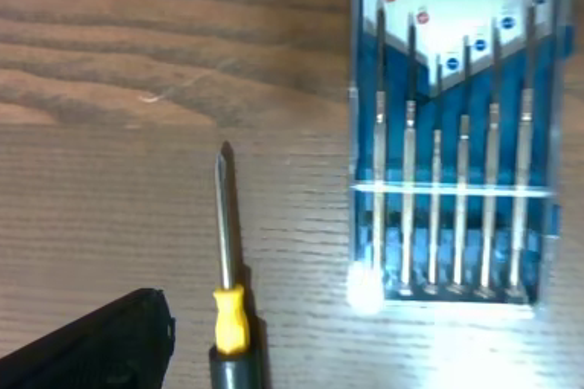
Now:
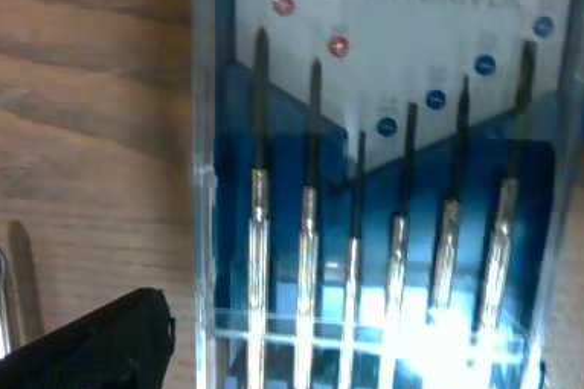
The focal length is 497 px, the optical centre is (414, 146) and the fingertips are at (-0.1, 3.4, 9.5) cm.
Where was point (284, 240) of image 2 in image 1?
[394, 134]
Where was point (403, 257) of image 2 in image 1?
[467, 139]
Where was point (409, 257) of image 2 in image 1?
[470, 140]
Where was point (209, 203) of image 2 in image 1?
[352, 113]
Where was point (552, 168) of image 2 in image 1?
[551, 80]
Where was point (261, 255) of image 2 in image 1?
[381, 143]
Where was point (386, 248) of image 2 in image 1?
[455, 136]
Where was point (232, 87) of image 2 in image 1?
[365, 45]
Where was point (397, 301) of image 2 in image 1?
[464, 168]
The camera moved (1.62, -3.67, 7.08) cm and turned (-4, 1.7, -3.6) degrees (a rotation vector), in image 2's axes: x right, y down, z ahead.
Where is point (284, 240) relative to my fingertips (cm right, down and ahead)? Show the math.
In image 1: (394, 134)
Lens distortion: small
With the camera's turn undone = (394, 134) rotated by (4, -1.7, 3.6) degrees = (381, 97)
Shift in y = 97 - 240 = -143 px
Pixels from centre = 97 - 146 = -49 px
Depth = (focal length * move down - pixels from centre * move ahead) / shift = (497 * (-3.67) - (-49) * 7.08) / (-143) = (-1823.99 - (-346.92)) / (-143) = -1477.07 / (-143) = 10.3 cm
Right of the camera = (x - centre x) * depth / focal length = (284 - 414) * 10.3 / 497 = -2.7 cm
Down from the camera = (y - centre y) * depth / focal length = (240 - 146) * 10.3 / 497 = 1.9 cm
From the fingertips = (right, down, depth) - fingertips = (-2.7, 1.9, 10.3) - (-0.1, 3.4, 9.5) = (-2.6, -1.5, 0.8) cm
Between the fingers? maybe
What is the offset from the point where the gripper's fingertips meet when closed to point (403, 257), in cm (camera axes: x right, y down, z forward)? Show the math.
In image 1: (467, 139)
Lens distortion: small
With the camera's turn undone = (467, 139) rotated by (4, -1.7, 3.6) degrees = (454, 107)
Shift in y = 107 - 257 = -150 px
Pixels from centre = 107 - 146 = -39 px
Depth = (focal length * move down - pixels from centre * move ahead) / shift = (497 * (-3.67) - (-39) * 7.08) / (-150) = (-1823.99 - (-276.12)) / (-150) = -1547.87 / (-150) = 10.3 cm
Right of the camera = (x - centre x) * depth / focal length = (403 - 414) * 10.3 / 497 = -0.2 cm
Down from the camera = (y - centre y) * depth / focal length = (257 - 146) * 10.3 / 497 = 2.3 cm
From the fingertips = (right, down, depth) - fingertips = (-0.2, 2.3, 10.3) - (-0.1, 3.4, 9.5) = (-0.1, -1.1, 0.8) cm
Between the fingers? maybe
